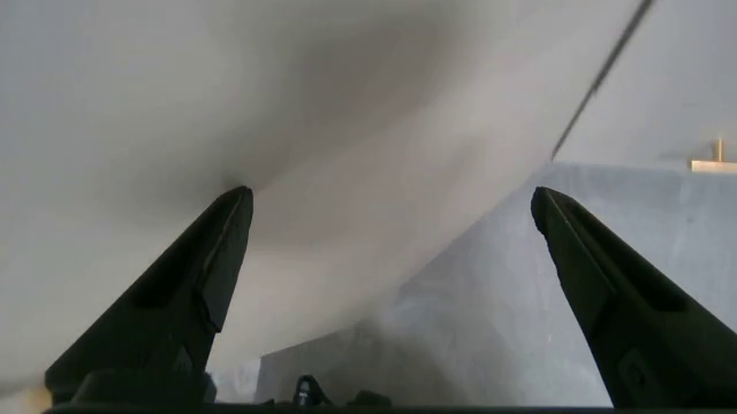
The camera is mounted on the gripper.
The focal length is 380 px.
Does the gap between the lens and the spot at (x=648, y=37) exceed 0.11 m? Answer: yes
